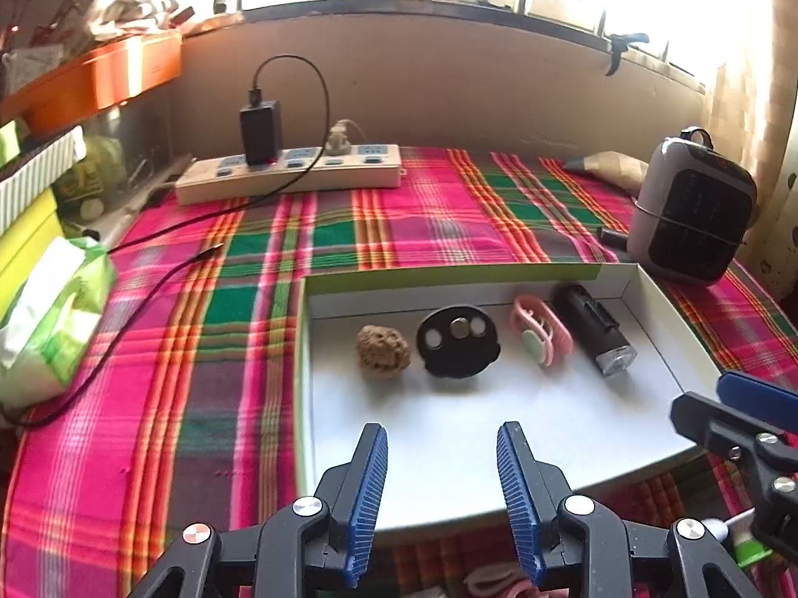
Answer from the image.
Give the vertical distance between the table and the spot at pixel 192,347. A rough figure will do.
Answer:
0 centimetres
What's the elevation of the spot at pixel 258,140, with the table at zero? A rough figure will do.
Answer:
5 centimetres
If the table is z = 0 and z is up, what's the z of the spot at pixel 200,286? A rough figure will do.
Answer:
0 centimetres
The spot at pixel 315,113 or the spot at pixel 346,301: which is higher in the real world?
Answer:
the spot at pixel 315,113
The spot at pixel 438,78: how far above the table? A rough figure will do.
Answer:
9 centimetres
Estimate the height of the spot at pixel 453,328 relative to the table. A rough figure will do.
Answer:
3 centimetres
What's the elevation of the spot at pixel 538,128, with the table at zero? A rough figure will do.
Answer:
3 centimetres
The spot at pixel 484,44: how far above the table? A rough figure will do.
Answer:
16 centimetres
